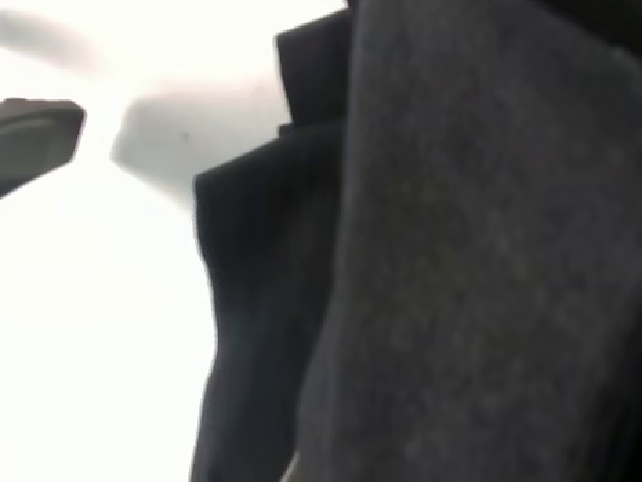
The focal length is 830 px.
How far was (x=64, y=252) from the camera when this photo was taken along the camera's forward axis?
0.296 m

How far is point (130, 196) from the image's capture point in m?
0.272

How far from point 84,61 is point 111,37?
0.048ft

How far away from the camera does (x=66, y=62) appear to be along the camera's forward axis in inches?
10.93

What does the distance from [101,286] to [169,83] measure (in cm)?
7.8

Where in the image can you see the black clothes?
[503, 272]

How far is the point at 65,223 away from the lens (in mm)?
293

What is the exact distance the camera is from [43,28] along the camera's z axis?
28.1 cm

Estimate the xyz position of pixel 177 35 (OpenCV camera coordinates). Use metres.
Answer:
(-0.042, -0.060, 0.248)

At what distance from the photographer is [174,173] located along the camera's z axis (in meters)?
0.259

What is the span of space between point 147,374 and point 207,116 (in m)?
0.093

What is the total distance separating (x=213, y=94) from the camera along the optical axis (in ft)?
0.801

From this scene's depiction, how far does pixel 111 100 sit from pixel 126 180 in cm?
2.6

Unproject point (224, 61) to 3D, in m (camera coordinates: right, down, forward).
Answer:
(-0.027, -0.051, 0.239)

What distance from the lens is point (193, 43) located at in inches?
9.64
